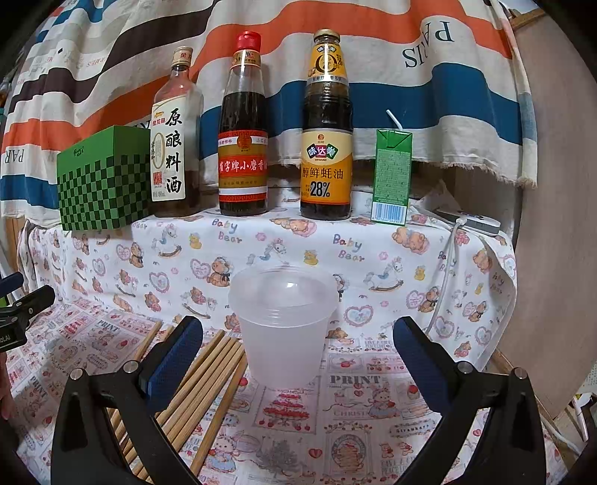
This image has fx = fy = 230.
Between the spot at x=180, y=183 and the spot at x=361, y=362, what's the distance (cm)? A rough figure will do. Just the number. 31
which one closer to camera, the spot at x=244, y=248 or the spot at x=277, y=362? spot at x=277, y=362
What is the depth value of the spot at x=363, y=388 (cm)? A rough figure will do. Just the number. 20
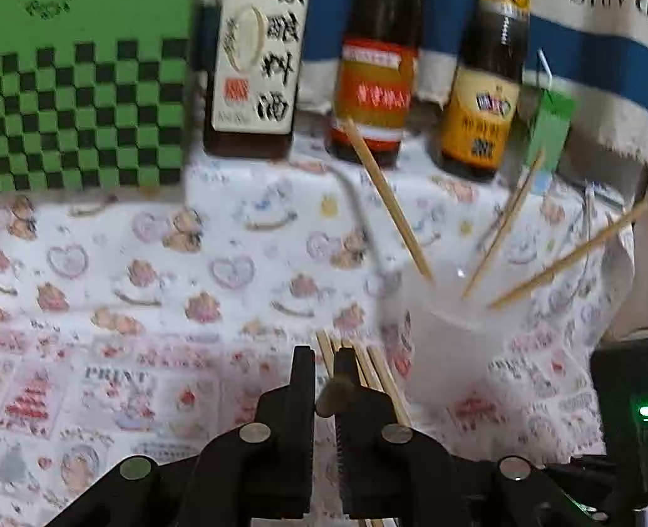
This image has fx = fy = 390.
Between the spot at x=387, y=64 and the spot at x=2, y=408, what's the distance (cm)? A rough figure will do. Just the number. 39
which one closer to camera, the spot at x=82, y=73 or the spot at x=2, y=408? spot at x=82, y=73
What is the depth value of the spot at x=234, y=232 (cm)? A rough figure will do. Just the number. 28
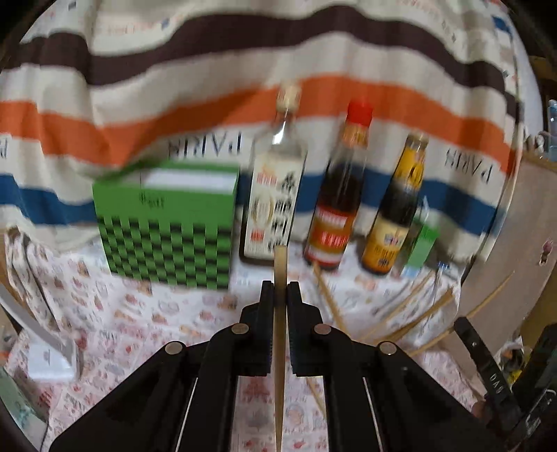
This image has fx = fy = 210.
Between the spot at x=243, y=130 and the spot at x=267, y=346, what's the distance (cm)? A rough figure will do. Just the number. 31
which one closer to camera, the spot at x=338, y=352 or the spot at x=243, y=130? spot at x=338, y=352
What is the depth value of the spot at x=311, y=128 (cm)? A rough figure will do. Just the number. 26
